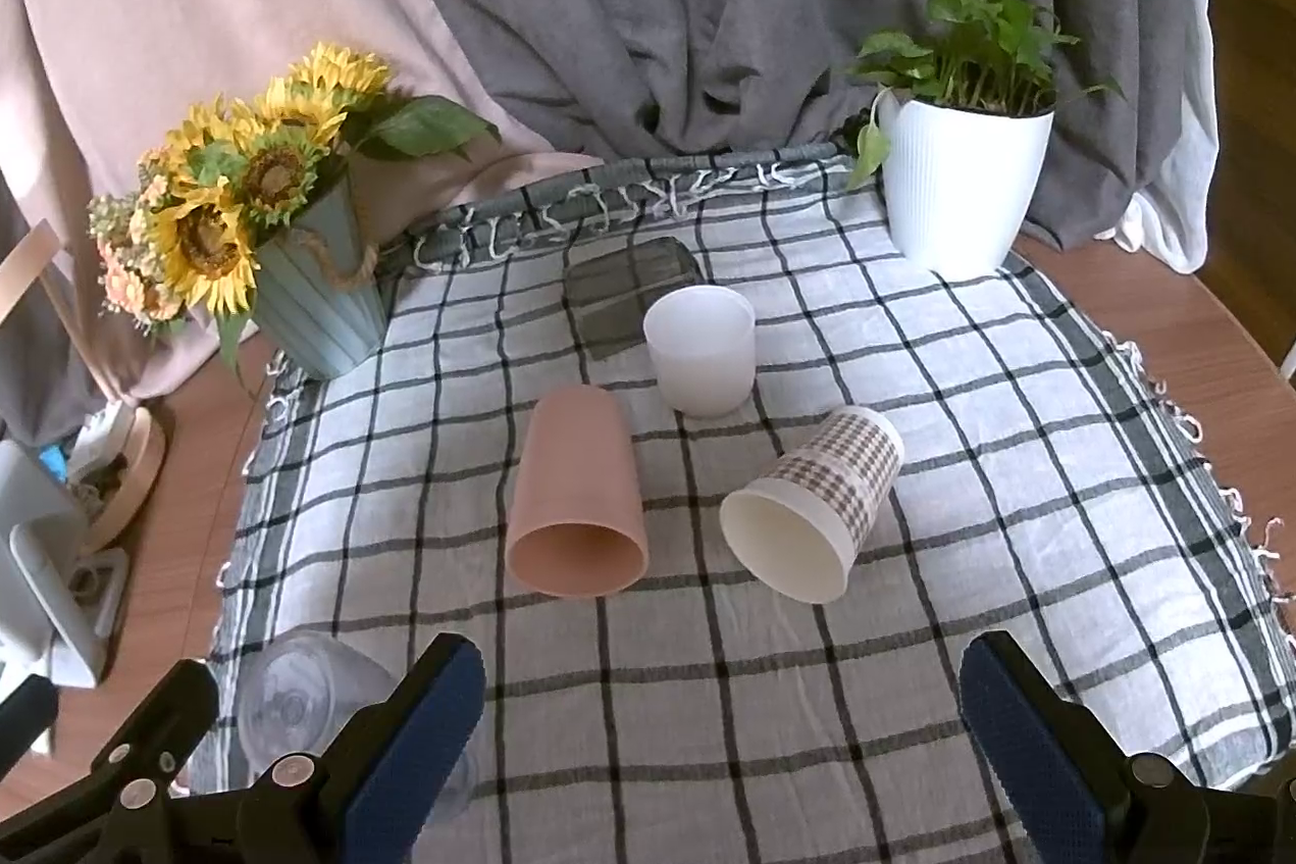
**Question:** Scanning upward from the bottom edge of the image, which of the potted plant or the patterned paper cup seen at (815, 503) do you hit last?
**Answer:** The potted plant

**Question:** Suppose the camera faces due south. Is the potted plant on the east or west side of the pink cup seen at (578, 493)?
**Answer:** West

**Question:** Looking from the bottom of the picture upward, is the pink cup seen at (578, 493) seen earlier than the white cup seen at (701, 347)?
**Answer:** Yes

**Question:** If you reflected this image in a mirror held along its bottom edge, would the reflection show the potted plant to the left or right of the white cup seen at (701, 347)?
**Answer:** Right

